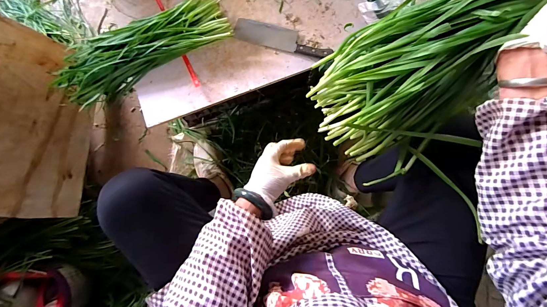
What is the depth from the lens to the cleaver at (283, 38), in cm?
64.7
